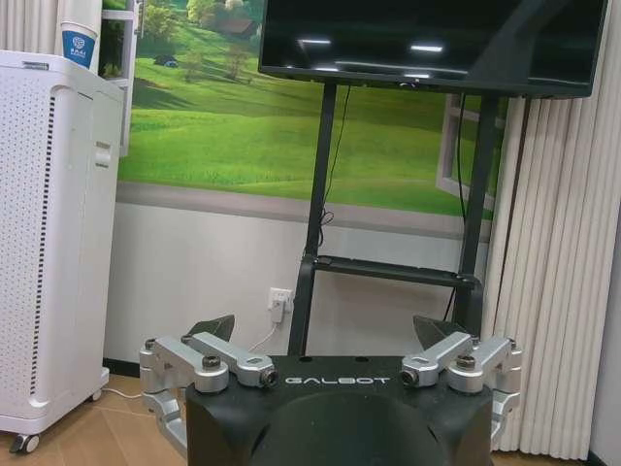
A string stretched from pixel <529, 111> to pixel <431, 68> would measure 37.6 cm.
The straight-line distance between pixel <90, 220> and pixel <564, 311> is 149.8 cm.
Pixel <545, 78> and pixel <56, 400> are 167.2 cm apart.
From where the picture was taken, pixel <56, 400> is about 107.5 cm away.
